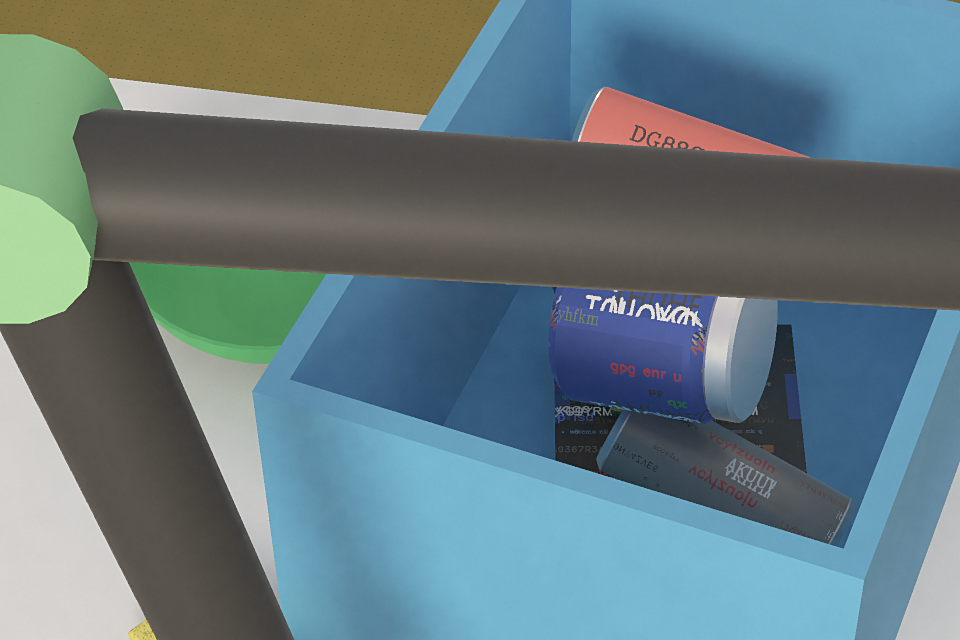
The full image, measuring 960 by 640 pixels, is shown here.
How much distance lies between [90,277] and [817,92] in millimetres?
693

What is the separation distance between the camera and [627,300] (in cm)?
122.5

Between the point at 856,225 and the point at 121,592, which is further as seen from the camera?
the point at 121,592

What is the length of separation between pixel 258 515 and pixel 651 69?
1.153ft

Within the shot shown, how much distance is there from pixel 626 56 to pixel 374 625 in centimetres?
39.4

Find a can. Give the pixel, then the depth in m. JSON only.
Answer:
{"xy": [722, 475], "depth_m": 1.279}

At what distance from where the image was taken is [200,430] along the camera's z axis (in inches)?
34.67

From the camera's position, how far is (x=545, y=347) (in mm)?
1452

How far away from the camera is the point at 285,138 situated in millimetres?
783

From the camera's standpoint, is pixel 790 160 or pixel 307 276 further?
pixel 307 276

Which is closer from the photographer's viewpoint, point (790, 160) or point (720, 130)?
point (790, 160)

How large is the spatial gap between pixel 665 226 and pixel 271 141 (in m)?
0.133

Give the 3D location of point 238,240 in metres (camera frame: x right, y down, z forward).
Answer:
(-0.078, -0.026, 0.778)

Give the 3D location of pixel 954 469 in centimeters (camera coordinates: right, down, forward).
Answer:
(26.9, 8.5, 136.7)

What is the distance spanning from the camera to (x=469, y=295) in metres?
1.389

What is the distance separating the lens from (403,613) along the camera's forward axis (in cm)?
122.5

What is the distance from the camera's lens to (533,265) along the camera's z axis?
798mm

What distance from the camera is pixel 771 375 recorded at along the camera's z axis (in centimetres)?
141.5
